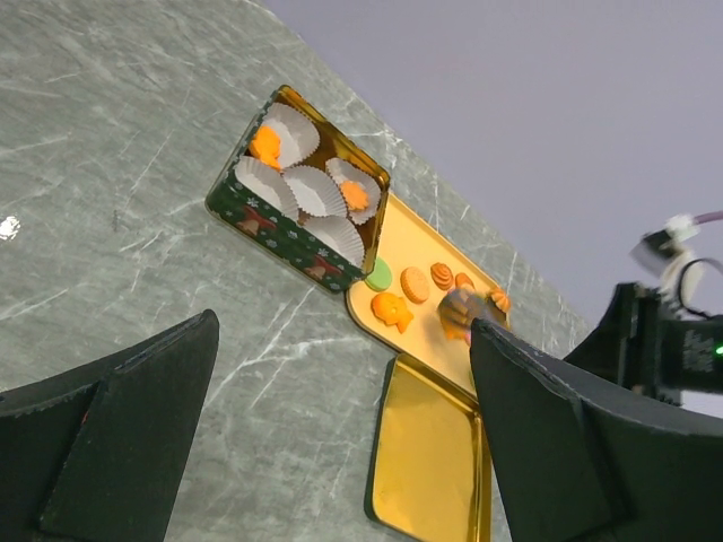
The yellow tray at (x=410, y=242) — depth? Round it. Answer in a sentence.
The yellow tray at (x=410, y=242) has a depth from the camera of 62 cm.
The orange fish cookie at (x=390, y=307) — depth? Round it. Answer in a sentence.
The orange fish cookie at (x=390, y=307) has a depth from the camera of 51 cm.
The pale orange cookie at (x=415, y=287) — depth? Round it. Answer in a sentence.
The pale orange cookie at (x=415, y=287) has a depth from the camera of 56 cm.
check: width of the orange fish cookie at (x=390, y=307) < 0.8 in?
no
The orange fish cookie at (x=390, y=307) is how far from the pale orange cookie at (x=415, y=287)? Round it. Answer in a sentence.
A string stretched from the pale orange cookie at (x=415, y=287) to the orange fish cookie at (x=390, y=307) would measure 7 cm.
